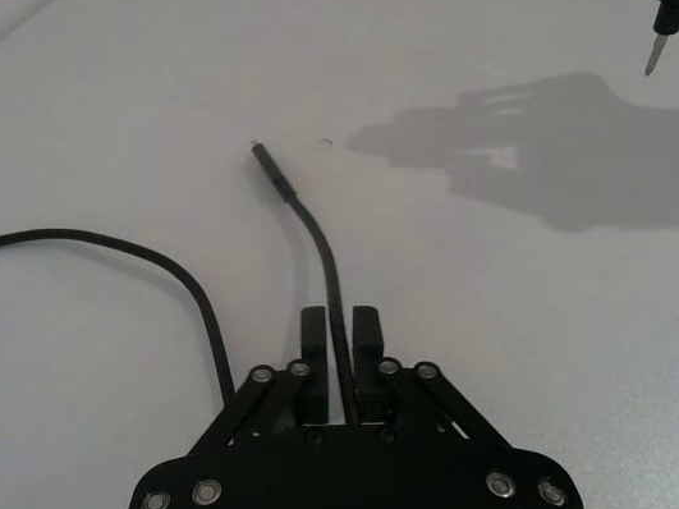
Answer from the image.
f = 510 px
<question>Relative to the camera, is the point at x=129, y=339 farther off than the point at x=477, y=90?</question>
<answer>No</answer>
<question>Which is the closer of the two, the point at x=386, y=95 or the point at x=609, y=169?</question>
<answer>point at x=609, y=169</answer>
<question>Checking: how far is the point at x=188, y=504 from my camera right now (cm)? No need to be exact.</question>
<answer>9</answer>
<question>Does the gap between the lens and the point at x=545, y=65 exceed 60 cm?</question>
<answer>No</answer>
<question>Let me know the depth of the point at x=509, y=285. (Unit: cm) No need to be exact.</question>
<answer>20</answer>
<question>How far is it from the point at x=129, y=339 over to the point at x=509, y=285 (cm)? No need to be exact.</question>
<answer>15</answer>
